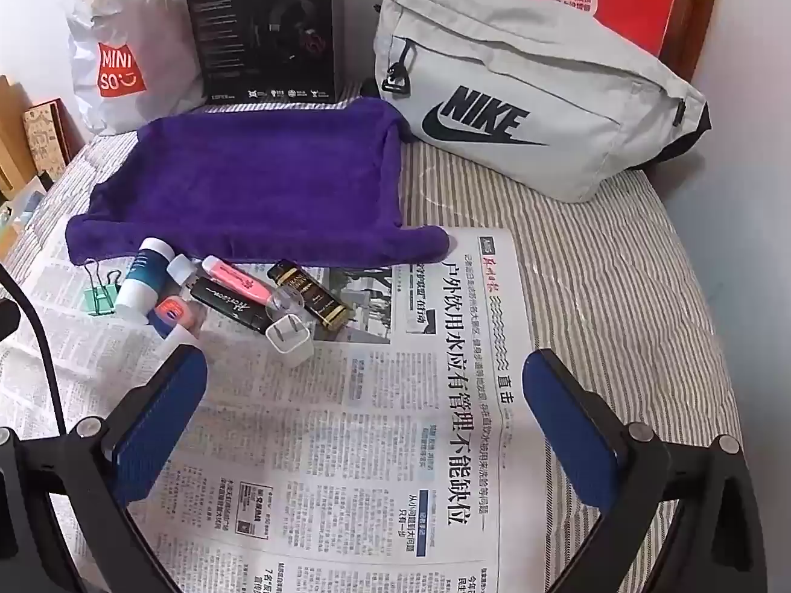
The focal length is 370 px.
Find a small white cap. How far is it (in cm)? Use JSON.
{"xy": [289, 335], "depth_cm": 25.8}
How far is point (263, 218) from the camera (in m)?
0.365
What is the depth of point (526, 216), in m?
0.373
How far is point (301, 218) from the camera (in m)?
0.364
